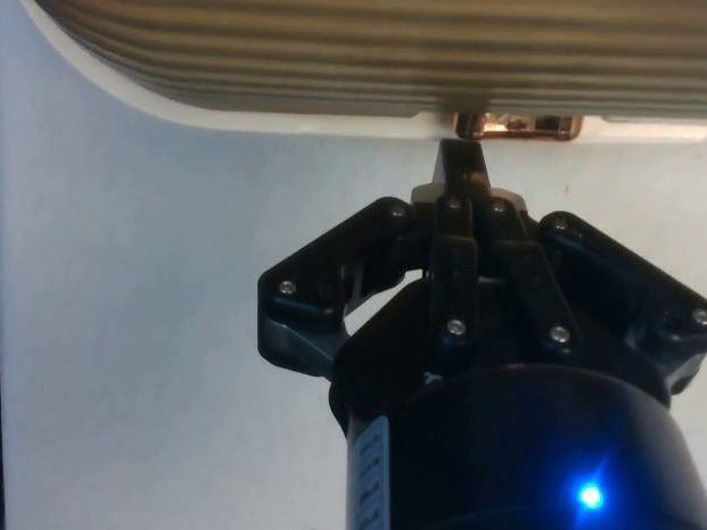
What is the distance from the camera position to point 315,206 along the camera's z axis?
414mm

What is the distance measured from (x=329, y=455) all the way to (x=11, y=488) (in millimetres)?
236

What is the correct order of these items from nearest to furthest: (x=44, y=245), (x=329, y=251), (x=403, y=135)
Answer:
(x=329, y=251) → (x=403, y=135) → (x=44, y=245)

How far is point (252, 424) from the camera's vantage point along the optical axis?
483 mm

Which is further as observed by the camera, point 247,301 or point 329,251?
point 247,301

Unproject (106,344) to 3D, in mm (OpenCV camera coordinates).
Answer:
(-162, 52, 457)

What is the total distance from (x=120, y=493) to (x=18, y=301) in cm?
16.4

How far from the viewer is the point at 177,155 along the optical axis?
0.403 m

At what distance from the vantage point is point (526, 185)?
0.406 meters

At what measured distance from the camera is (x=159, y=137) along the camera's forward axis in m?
0.398

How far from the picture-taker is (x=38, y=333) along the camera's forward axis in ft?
1.491

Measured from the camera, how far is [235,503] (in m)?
0.513

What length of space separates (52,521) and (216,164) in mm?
316

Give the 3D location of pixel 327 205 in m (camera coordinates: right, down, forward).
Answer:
(-0.016, -0.036, 0.413)

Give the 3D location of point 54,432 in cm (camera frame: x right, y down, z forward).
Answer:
(-21.0, 11.8, 48.8)

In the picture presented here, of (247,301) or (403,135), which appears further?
(247,301)

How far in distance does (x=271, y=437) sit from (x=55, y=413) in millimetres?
149

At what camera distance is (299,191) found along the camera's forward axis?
0.410m

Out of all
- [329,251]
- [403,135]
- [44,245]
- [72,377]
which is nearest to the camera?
[329,251]

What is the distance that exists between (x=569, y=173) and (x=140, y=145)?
24.7 cm

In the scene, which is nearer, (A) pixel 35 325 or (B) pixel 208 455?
(A) pixel 35 325

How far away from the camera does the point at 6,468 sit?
503 mm

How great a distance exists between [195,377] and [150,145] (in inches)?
6.26
